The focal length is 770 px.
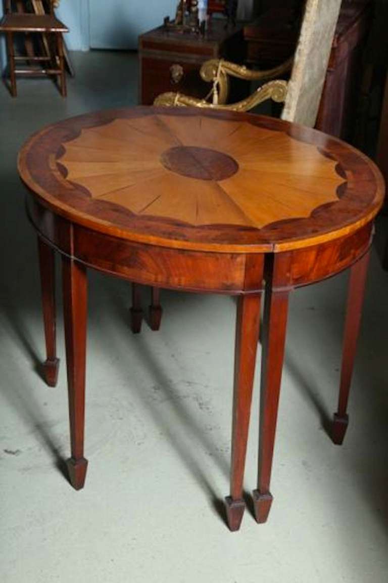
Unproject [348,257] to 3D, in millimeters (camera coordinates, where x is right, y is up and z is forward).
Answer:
(331, 72, 1649)

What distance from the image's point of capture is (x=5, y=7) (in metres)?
5.50

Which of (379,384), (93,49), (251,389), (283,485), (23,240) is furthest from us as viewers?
(93,49)

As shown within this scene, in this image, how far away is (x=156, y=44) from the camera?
352 cm

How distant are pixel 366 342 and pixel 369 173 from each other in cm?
91

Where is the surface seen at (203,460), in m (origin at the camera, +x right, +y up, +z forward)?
(0.02, -0.45, 2.04)

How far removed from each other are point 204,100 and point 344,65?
1.01 m

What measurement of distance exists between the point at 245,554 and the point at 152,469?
0.35 meters

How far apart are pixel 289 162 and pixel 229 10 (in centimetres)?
237

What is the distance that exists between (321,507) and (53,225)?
3.11 ft

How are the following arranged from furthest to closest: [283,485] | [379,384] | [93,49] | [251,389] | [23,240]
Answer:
[93,49] → [23,240] → [379,384] → [283,485] → [251,389]

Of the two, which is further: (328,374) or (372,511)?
(328,374)

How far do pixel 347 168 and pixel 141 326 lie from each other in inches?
40.1

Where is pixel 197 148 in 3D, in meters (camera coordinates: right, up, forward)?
(0.01, 0.36, 1.95)

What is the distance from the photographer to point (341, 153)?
1952mm

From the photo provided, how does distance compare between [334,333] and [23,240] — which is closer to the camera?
[334,333]

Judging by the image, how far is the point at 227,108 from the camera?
8.47 feet

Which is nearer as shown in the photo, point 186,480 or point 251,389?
point 251,389

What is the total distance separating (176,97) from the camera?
2.72 meters

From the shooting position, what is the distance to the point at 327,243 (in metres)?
1.56

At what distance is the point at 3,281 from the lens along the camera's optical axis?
2889mm

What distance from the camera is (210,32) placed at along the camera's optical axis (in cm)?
372

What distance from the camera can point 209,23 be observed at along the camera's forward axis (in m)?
3.91
